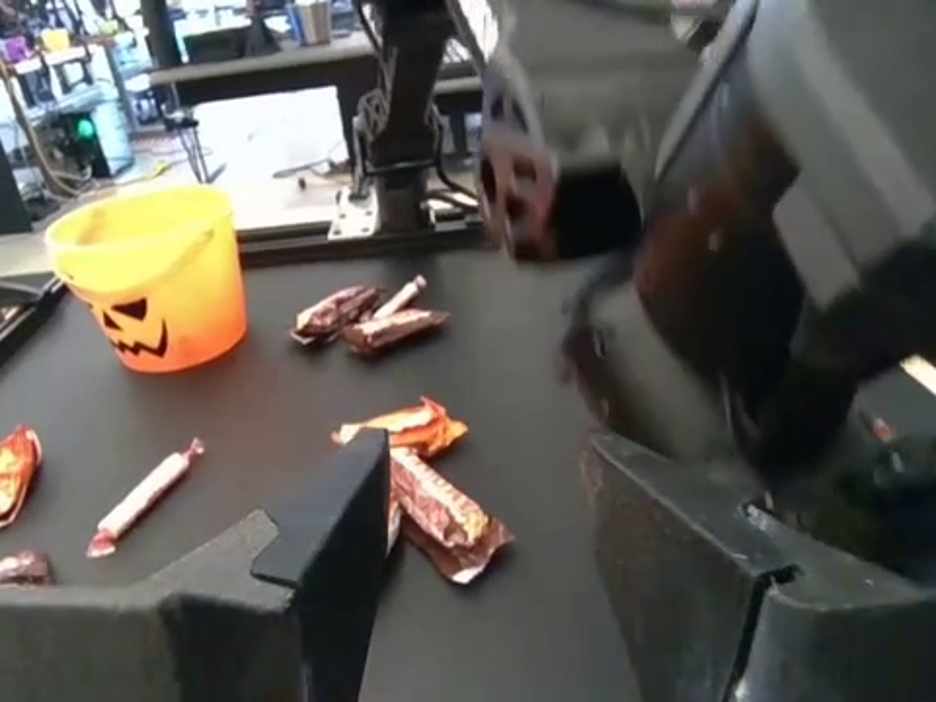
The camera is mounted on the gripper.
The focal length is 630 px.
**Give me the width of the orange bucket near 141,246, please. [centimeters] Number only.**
12.0

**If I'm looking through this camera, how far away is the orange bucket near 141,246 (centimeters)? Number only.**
44.8

